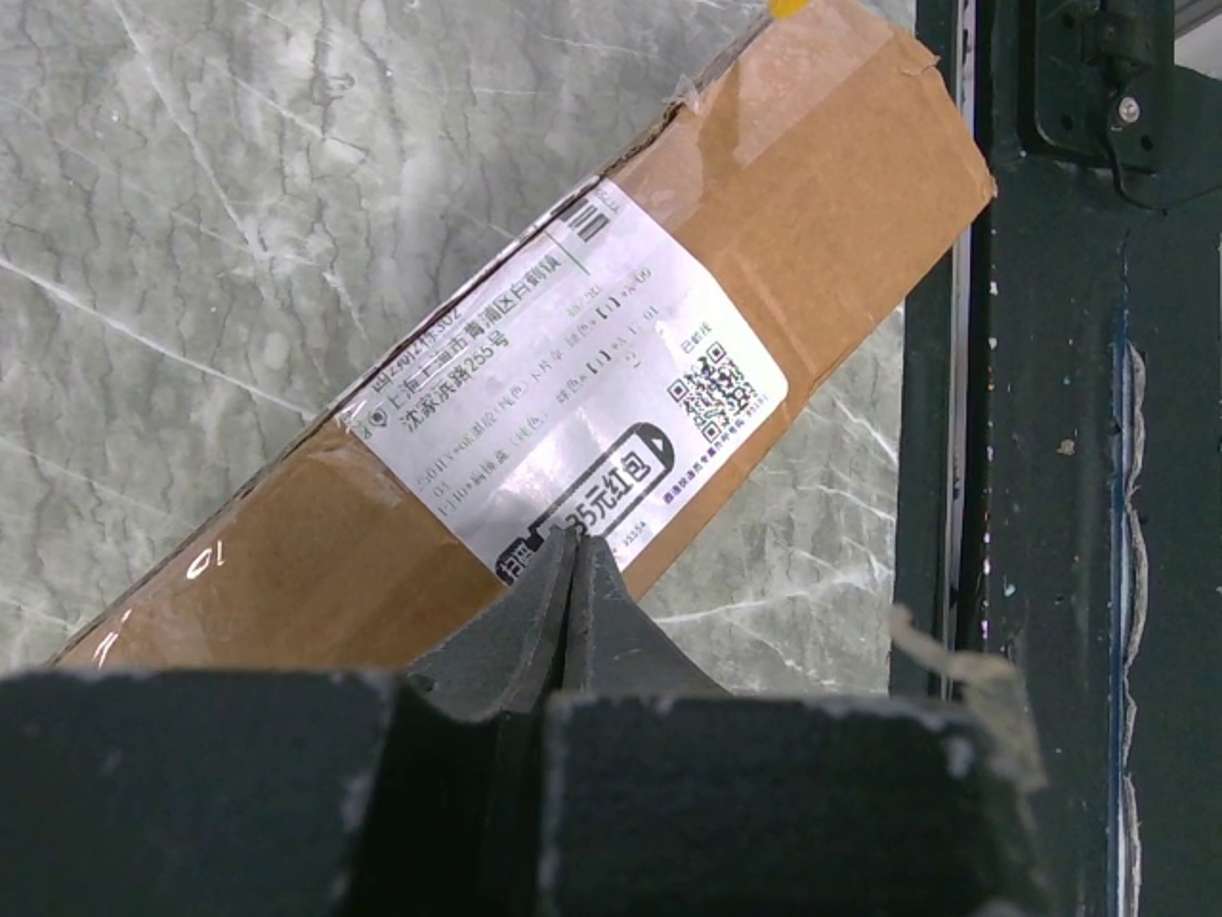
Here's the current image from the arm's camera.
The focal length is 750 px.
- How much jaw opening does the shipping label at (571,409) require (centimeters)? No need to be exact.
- 8 cm
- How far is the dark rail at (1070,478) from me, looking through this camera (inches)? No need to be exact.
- 11 in
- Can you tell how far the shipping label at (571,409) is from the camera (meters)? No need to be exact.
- 0.15 m
